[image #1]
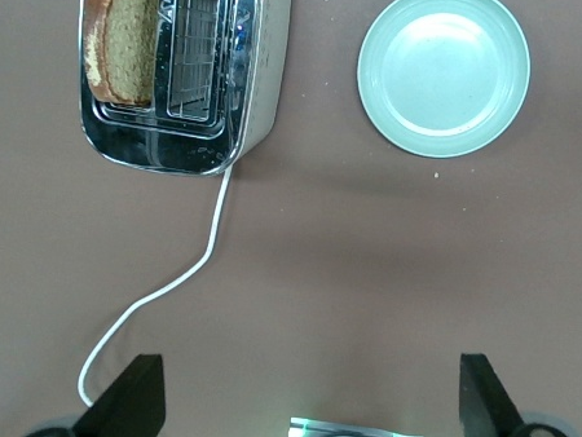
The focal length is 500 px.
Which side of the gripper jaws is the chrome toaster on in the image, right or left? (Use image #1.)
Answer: left
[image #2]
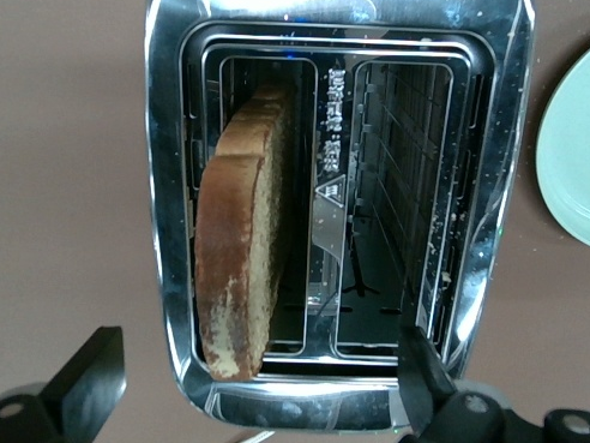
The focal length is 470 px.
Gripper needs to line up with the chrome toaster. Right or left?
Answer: right
